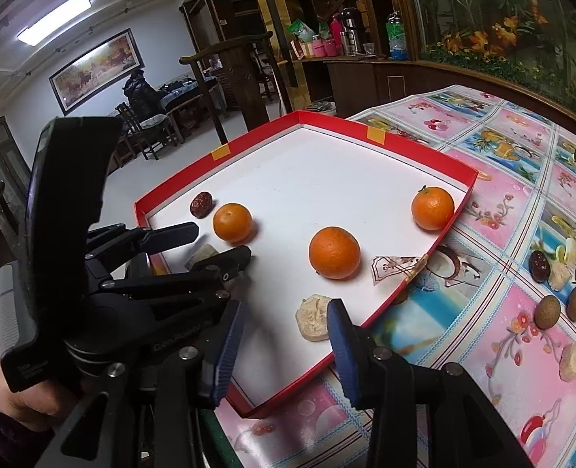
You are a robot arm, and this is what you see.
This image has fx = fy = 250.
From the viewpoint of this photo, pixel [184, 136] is 330 centimetres away.
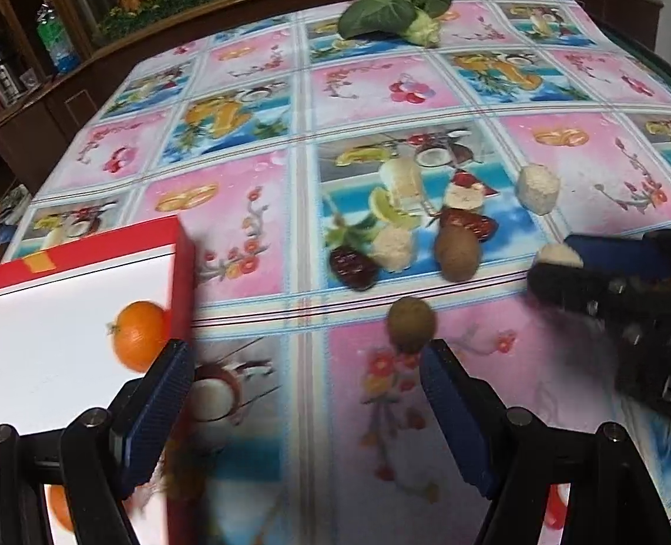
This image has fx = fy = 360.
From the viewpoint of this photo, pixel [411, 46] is 35 centimetres away.
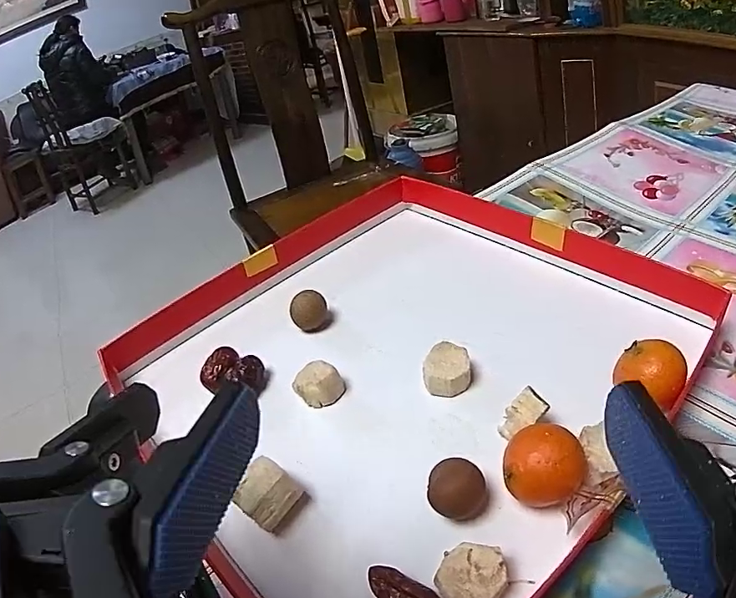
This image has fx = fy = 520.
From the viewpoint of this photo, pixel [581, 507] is 17 centimetres away.
